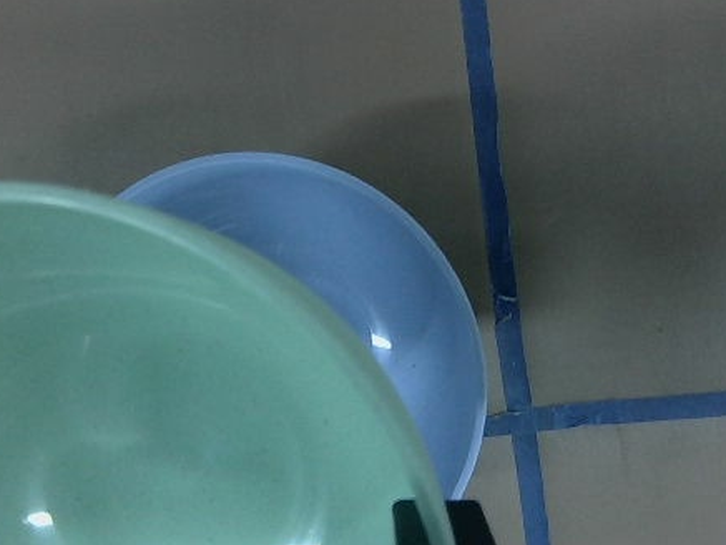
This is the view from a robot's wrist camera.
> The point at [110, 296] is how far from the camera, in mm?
175
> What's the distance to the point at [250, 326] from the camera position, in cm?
17.3
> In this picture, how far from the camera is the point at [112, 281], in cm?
17.2
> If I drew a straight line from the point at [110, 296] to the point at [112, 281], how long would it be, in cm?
0.5
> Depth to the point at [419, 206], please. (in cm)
31.0
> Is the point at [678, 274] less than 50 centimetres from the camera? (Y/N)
Y
